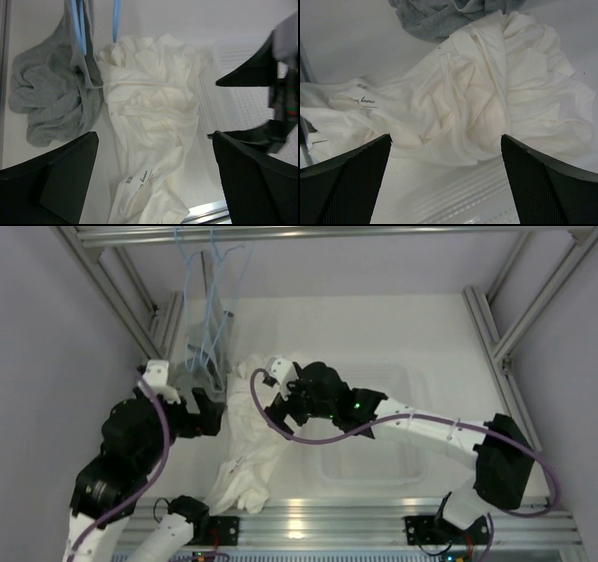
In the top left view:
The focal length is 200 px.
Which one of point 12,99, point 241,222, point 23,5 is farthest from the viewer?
point 23,5

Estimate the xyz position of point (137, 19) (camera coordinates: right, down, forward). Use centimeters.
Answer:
(-3.5, -27.2, 58.0)

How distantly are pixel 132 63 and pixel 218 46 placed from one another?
30.3 cm

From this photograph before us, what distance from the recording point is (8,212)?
6.4 centimetres

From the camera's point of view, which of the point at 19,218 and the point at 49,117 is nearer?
the point at 19,218

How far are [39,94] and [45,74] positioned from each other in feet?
0.146

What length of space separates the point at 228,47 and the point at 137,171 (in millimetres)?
469

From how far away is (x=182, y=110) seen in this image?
1.561 feet

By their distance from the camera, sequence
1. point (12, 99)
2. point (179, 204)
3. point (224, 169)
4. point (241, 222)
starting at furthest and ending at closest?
point (12, 99) > point (179, 204) > point (224, 169) > point (241, 222)

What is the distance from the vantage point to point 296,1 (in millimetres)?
748

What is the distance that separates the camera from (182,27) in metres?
0.599

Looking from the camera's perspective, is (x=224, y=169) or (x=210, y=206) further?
(x=210, y=206)

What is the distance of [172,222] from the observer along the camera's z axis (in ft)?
1.273

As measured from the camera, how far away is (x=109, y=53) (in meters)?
0.476

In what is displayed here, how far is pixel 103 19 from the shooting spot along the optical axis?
1.837ft

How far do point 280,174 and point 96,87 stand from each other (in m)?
0.349

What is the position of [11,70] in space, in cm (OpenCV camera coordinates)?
(-31.8, -9.7, 45.7)

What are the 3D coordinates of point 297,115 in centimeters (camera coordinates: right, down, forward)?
(14.8, 0.3, 19.2)

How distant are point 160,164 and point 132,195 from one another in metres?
0.082

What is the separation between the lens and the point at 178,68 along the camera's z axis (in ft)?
1.666

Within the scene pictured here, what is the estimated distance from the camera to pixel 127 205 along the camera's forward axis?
0.388 meters

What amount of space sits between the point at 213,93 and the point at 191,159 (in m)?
0.194

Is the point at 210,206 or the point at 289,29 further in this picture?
the point at 210,206
